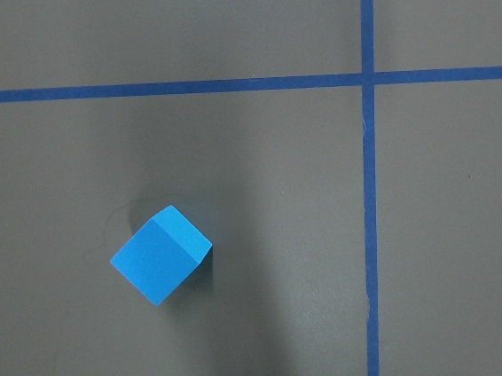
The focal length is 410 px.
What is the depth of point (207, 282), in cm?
35.9
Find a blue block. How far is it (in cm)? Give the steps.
Pixel: (168, 247)
Edge pixels: (133, 284), (191, 224)
Span in pixels = sqrt((191 - 133)^2 + (284 - 224)^2) = 83 px
Real span: about 6.4 cm
Depth = focal length * real span / span in pixels = 410 * 6.4 / 83 = 31.6 cm
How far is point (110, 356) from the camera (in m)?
0.37
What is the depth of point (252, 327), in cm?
36.2
